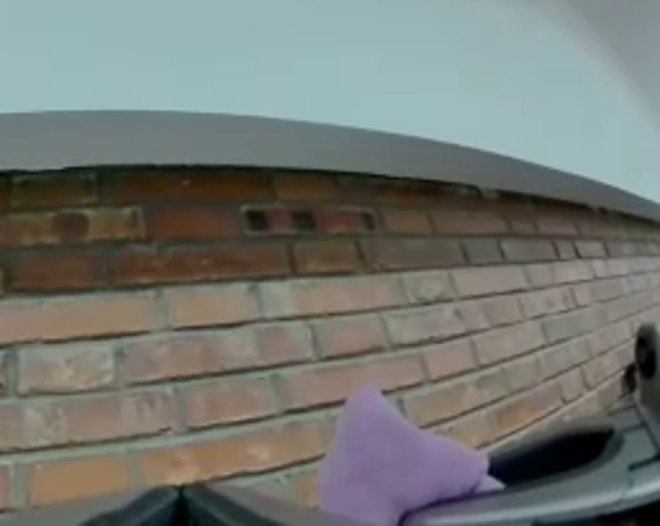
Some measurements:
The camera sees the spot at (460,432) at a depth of 22.6 inches.
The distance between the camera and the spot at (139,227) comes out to 16.8 inches.
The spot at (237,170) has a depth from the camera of 21.1 inches.
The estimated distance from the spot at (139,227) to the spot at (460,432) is 21.3 inches.
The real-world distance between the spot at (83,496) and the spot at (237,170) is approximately 18.1 inches.
